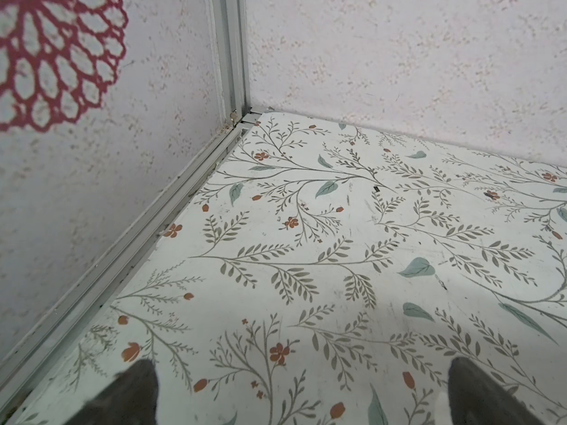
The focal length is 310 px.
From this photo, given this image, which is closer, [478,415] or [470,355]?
[478,415]

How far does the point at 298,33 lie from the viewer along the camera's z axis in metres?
0.406

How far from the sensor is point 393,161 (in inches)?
14.16

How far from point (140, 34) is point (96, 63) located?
0.058 meters

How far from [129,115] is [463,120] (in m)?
0.410

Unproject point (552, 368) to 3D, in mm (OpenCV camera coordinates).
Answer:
(181, 98, 195)

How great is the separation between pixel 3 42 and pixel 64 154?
0.264 feet

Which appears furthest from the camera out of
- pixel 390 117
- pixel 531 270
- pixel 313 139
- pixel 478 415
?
pixel 390 117

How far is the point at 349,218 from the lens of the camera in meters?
0.294

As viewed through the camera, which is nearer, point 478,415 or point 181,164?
point 478,415

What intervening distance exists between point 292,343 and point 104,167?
0.230m

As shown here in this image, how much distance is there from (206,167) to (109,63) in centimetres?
14.0

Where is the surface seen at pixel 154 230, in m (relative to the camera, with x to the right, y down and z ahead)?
(-0.125, 0.016, 0.311)

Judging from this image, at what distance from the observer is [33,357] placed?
233 millimetres

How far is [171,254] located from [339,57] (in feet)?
1.040

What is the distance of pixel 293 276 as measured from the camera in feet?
0.821

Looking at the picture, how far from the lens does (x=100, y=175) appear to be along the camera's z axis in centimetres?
29.9

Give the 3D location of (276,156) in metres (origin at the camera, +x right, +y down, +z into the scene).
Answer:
(-0.008, -0.063, 0.366)

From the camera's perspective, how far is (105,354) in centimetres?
21.3

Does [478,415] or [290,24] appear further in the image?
[290,24]

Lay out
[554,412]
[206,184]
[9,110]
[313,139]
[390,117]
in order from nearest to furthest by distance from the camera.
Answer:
[554,412]
[9,110]
[206,184]
[313,139]
[390,117]

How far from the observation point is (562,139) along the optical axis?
36.8 centimetres

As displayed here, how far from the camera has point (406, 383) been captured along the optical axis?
0.633 feet
